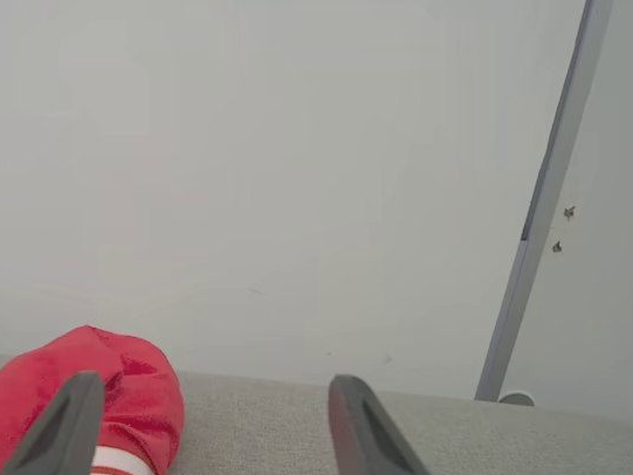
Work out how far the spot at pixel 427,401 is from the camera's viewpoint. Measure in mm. The spot at pixel 427,401 sits about 457 millimeters away.
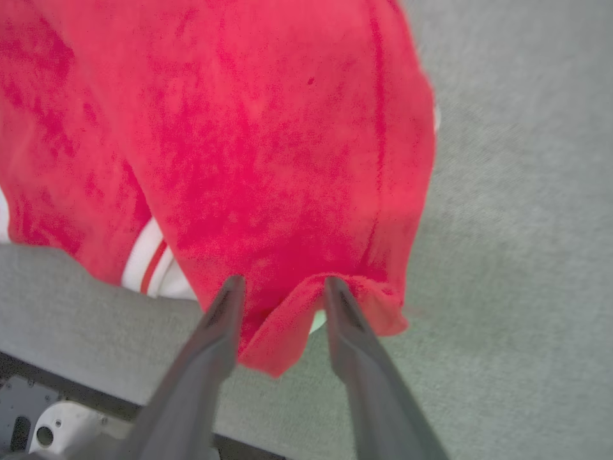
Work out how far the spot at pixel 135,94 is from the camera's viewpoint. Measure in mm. The spot at pixel 135,94 sits about 139 millimeters away.
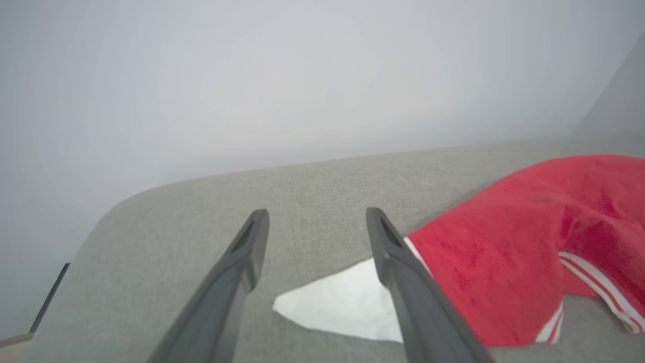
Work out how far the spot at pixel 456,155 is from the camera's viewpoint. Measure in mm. The spot at pixel 456,155 sits about 337 millimeters away.
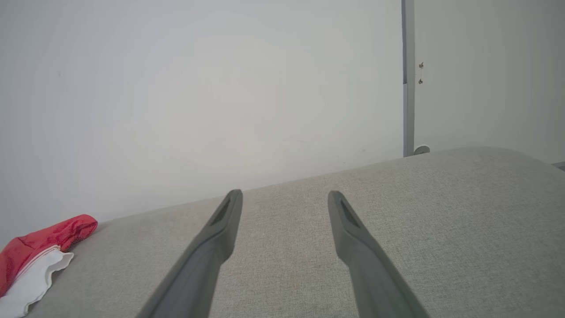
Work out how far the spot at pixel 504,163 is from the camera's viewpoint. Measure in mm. The spot at pixel 504,163 sits about 320 millimeters away.
